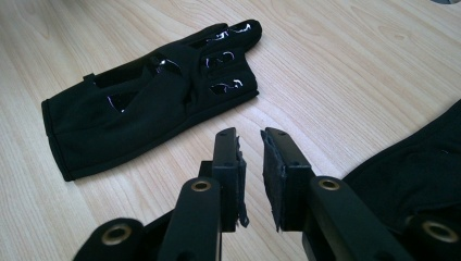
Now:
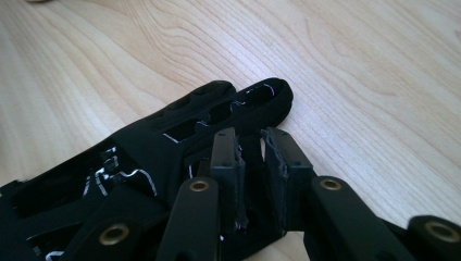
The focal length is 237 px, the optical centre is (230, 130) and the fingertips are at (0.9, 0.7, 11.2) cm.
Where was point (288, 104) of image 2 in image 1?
[259, 33]
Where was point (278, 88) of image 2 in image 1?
[253, 25]
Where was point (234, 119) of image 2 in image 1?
[228, 38]
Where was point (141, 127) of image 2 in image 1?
[174, 44]
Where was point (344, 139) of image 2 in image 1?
[292, 56]
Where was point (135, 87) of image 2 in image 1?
[165, 29]
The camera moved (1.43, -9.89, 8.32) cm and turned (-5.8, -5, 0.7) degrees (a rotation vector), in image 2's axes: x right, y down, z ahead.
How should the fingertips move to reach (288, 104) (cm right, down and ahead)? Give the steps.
In image 1: (259, 33)
Lens distortion: small
Corrected for the turn = (259, 33) rotated by (5.8, 5, -0.7) degrees = (281, 1)
Disparity in y = 1 − 104 = -103 px
Pixels from centre = 1 − 130 = -129 px
Depth = (focal length × move down − pixels from centre × move ahead) ÷ disparity = (237 × (-9.89) − (-129) × 8.32) ÷ (-103) = (-2343.93 − (-1073.28)) ÷ (-103) = -1270.65 ÷ (-103) = 12.3 cm
Right of the camera = (x − centre x) × depth ÷ focal length = (288 − 230) × 12.3 ÷ 237 = 3.0 cm
Down from the camera = (y − centre y) × depth ÷ focal length = (104 − 130) × 12.3 ÷ 237 = -1.3 cm
From the fingertips = (right, down, depth) − fingertips = (3.0, -1.3, 12.3) − (0.9, 0.7, 11.2) = (2.1, -2.0, 1.1) cm
Between the fingers? no
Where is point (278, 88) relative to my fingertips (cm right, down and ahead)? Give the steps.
In image 1: (253, 25)
Lens distortion: small
Corrected for the turn = (253, 25) rotated by (5.8, 5, -0.7) degrees = (274, -7)
Disparity in y = -7 − 88 = -95 px
Pixels from centre = -7 − 130 = -137 px
Depth = (focal length × move down − pixels from centre × move ahead) ÷ disparity = (237 × (-9.89) − (-137) × 8.32) ÷ (-95) = (-2343.93 − (-1139.84)) ÷ (-95) = -1204.09 ÷ (-95) = 12.7 cm
Right of the camera = (x − centre x) × depth ÷ focal length = (278 − 230) × 12.7 ÷ 237 = 2.6 cm
Down from the camera = (y − centre y) × depth ÷ focal length = (88 − 130) × 12.7 ÷ 237 = -2.3 cm
From the fingertips = (right, down, depth) − fingertips = (2.6, -2.3, 12.7) − (0.9, 0.7, 11.2) = (1.7, -3.0, 1.5) cm
Between the fingers? no
